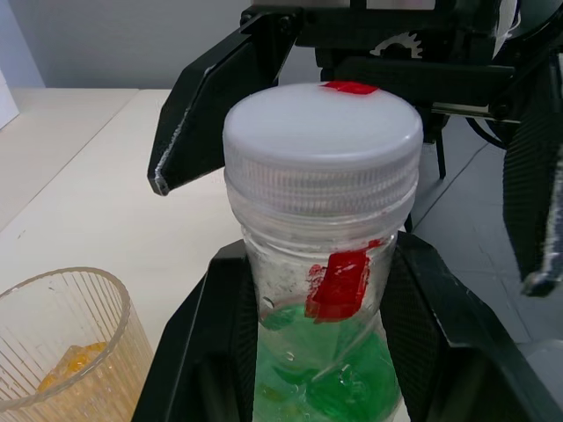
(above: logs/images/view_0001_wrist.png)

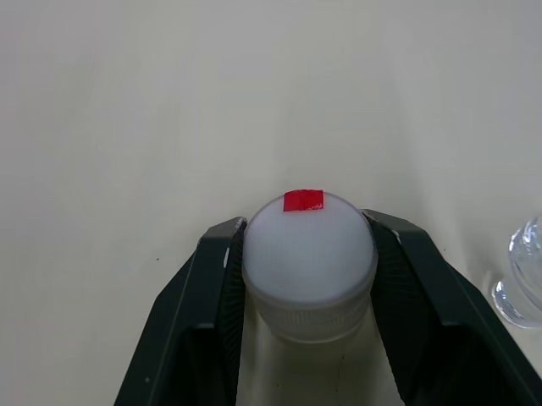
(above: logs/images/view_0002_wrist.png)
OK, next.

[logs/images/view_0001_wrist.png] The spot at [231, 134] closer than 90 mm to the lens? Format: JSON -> {"result": true}
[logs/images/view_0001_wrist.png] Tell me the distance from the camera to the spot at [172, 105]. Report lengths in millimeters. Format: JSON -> {"result_mm": 80}
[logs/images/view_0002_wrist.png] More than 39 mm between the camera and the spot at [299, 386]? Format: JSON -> {"result": true}
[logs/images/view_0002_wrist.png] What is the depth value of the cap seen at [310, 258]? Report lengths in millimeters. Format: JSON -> {"result_mm": 78}
